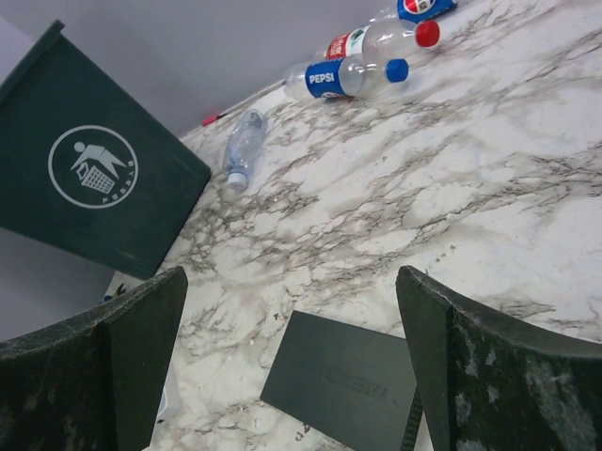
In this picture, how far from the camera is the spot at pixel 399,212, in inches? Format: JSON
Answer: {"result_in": 16.7}
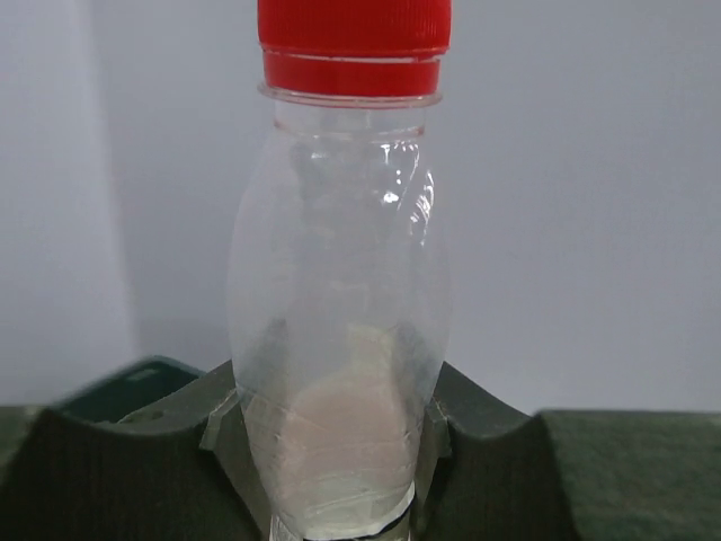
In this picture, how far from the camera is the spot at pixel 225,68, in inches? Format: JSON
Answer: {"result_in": 21.6}
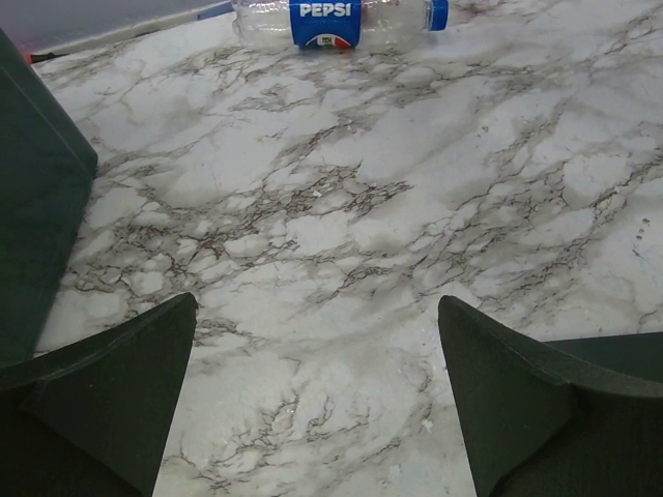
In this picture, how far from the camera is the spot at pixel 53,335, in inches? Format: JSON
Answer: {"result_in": 13.7}
